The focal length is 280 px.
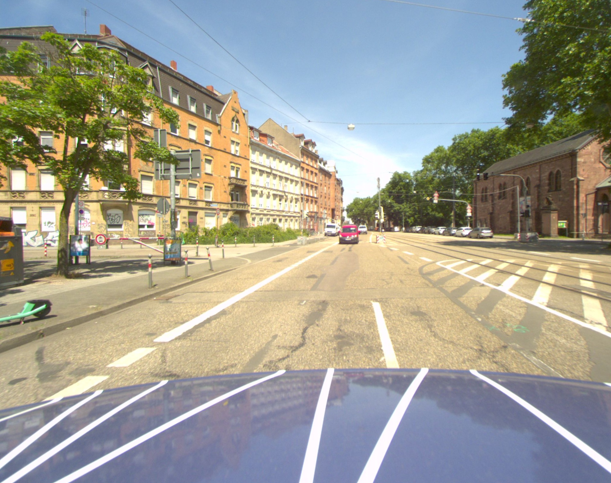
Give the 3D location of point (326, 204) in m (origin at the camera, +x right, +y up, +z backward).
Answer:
(5.46, 9.12, -68.35)

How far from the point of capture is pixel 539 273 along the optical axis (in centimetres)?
800

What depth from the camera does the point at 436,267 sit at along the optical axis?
9.59 meters

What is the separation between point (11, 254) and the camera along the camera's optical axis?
7.49 m

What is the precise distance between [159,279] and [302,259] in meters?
6.87

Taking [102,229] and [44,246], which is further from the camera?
[102,229]

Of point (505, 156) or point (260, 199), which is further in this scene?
point (505, 156)

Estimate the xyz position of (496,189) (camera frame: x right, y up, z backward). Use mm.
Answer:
(30222, 8231, -40835)

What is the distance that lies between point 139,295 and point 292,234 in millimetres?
28347

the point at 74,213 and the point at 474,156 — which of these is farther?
the point at 474,156

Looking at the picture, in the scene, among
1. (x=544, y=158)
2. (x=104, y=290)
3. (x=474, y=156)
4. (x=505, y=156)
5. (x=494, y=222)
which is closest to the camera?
(x=104, y=290)

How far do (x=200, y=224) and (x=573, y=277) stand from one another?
112 ft

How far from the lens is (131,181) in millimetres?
9649

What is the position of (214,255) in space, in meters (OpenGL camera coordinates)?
(-5.55, -0.83, -17.79)

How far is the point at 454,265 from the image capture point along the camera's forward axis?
9.77 m

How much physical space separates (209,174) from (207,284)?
29.2 metres

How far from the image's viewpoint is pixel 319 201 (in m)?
63.7

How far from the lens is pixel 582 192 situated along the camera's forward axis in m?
27.0

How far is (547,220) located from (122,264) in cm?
3843

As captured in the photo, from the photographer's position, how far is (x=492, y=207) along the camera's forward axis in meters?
41.5

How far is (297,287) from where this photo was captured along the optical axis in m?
8.23

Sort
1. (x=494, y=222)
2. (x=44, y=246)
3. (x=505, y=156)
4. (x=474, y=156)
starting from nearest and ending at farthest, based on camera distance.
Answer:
(x=44, y=246)
(x=494, y=222)
(x=505, y=156)
(x=474, y=156)

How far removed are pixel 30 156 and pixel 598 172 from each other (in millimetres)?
44366
